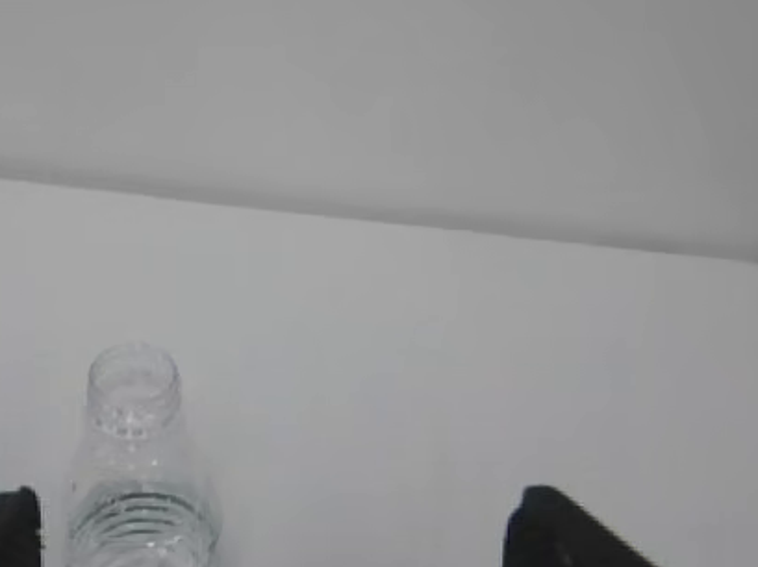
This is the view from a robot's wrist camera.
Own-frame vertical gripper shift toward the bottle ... Down
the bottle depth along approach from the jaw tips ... 157 mm
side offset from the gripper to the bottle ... Left 42 mm
